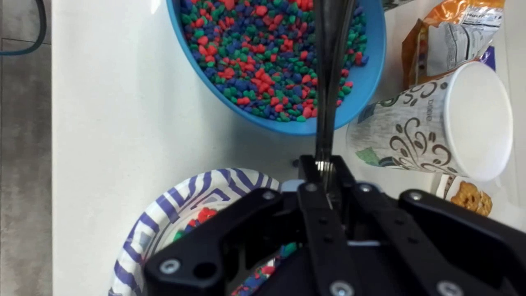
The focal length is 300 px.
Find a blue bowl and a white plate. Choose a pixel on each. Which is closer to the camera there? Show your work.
Blue bowl: at (361, 89), depth ≈ 24.1 cm
White plate: at (137, 242), depth ≈ 18.0 cm
Compare the depths: 18.0 < 24.1
Closer: white plate
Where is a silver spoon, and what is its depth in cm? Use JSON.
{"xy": [328, 82], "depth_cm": 15.0}
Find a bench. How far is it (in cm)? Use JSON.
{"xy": [103, 135], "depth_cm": 20.6}
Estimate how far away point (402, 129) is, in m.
0.242
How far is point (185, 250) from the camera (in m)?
0.090
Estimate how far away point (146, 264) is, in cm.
8.4
